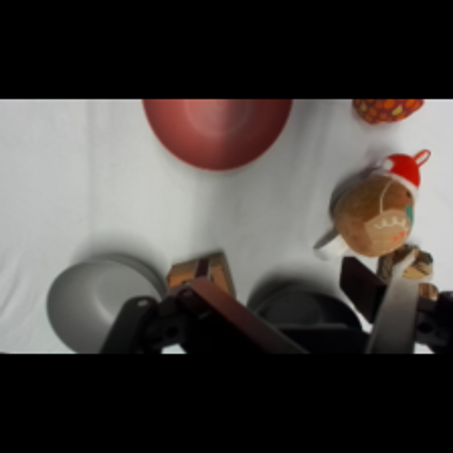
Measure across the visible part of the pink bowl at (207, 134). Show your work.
Actual size ≈ 14.6 cm
Edge pixels: (156, 134), (278, 134)
Apparent size = 278 − 156 = 122 px
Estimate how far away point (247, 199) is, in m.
0.366
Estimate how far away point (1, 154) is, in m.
0.352
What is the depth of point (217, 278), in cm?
36.3
